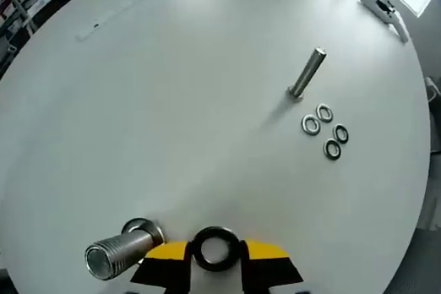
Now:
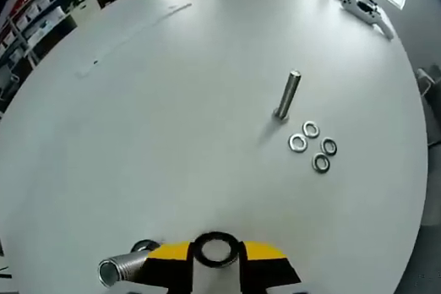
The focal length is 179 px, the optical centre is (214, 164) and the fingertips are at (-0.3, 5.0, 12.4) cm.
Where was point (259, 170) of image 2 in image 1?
[268, 149]
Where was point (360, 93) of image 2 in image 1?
[374, 85]
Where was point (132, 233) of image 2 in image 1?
[124, 213]
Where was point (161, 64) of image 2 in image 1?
[167, 30]
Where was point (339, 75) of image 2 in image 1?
[354, 64]
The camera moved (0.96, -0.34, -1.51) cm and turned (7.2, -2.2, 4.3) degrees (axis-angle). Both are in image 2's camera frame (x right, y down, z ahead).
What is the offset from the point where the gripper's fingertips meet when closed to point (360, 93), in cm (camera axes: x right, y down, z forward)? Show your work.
Same point in image 1: (374, 85)
Lens distortion: too large to triangulate
Depth ≈ 17.1 cm
Right of the camera ≈ 20.1 cm
Down from the camera ≈ -9.9 cm
From the fingertips = (right, down, depth) - fingertips = (20.1, -9.9, 17.1) - (-0.3, 5.0, 12.4) = (20.4, -14.9, 4.7) cm
Between the fingers? no
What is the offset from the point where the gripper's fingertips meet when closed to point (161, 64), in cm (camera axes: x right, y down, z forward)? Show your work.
Same point in image 1: (167, 30)
Lens distortion: too large to triangulate
Depth ≈ 21.1 cm
Right of the camera ≈ -7.3 cm
Down from the camera ≈ -13.8 cm
From the fingertips = (right, down, depth) - fingertips = (-7.3, -13.8, 21.1) - (-0.3, 5.0, 12.4) = (-7.0, -18.8, 8.7) cm
Between the fingers? no
